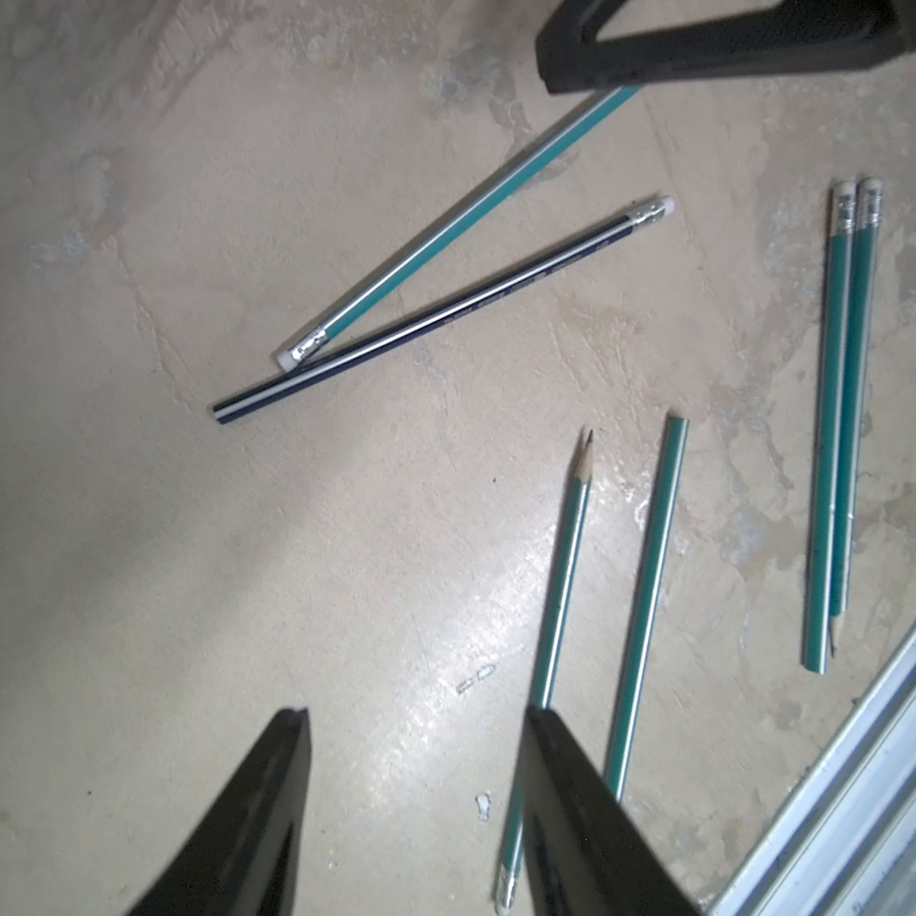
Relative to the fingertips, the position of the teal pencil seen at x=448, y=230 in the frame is higher.
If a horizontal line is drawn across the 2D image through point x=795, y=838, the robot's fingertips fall above it.
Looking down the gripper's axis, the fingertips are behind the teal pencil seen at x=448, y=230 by 13.8cm.
